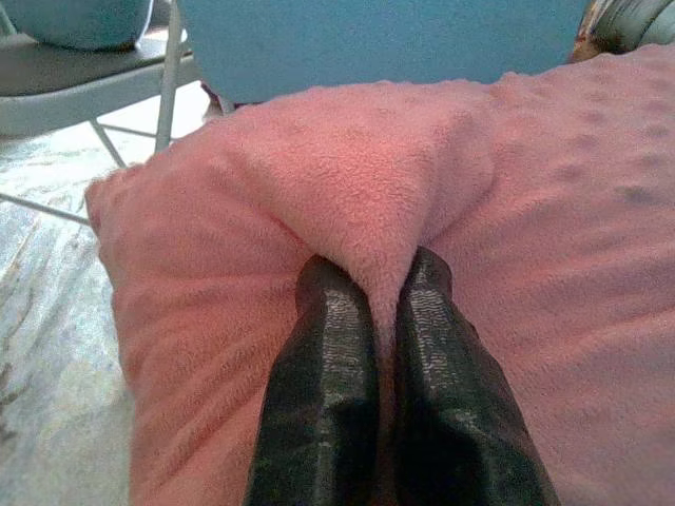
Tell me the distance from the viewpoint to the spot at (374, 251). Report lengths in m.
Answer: 0.075 m
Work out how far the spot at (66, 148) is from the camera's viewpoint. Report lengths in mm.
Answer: 1259 mm
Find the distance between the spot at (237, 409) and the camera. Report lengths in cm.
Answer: 9.7 cm
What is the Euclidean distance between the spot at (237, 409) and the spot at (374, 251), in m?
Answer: 0.051 m
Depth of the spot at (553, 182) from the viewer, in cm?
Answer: 12.3 cm
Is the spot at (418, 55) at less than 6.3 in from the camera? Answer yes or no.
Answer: no
